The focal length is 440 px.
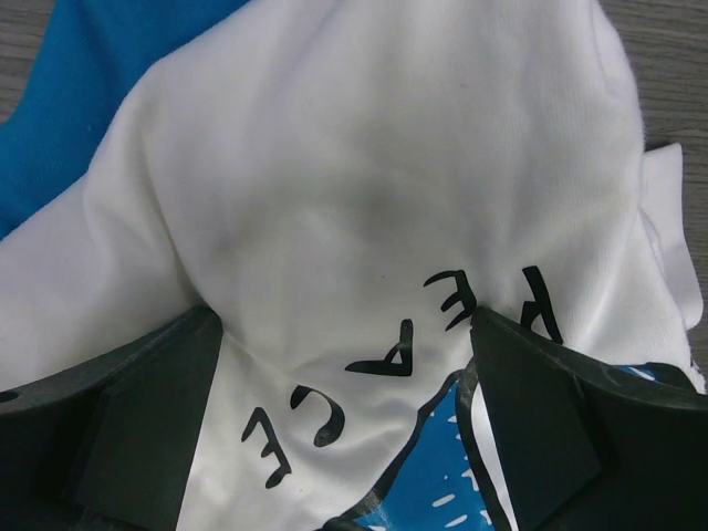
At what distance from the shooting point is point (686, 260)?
198mm

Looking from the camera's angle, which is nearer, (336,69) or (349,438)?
(336,69)

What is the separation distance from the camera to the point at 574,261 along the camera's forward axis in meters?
0.119

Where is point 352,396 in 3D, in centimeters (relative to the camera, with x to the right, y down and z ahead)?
(-0.1, 4.1, 13.8)

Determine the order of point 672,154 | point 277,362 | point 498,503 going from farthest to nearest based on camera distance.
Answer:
point 672,154 → point 498,503 → point 277,362

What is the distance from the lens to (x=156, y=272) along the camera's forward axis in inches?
4.81

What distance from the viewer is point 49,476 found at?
0.066m

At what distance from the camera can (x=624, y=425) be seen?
0.224 feet

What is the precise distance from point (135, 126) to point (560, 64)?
11.2cm

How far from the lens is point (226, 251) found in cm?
12.4

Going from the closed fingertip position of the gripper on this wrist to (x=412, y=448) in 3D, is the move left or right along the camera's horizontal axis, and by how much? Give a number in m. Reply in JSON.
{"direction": "right", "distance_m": 0.022}

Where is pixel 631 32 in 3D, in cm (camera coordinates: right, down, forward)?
(10.4, -8.9, 16.2)

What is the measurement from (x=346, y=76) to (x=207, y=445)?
4.76 inches

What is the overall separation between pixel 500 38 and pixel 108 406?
0.408ft

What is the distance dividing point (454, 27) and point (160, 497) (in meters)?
0.140

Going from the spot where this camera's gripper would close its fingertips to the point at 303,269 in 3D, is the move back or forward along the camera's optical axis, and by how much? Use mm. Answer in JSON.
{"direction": "back", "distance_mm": 23}

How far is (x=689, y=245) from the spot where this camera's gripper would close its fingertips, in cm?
17.0

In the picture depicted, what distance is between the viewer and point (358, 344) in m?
0.135

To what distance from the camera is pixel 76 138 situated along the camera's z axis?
0.437ft

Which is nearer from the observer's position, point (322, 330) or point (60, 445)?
point (60, 445)

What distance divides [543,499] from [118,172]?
13.3 centimetres

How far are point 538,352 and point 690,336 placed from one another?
175mm

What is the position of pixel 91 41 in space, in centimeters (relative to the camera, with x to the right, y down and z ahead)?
(-8.0, -6.9, 13.0)

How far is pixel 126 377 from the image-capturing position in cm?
8.8

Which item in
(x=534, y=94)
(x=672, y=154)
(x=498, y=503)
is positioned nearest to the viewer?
(x=534, y=94)

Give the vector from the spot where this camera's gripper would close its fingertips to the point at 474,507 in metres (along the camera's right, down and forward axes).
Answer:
(0.046, 0.068, 0.005)

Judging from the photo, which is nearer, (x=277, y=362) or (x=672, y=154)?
(x=277, y=362)
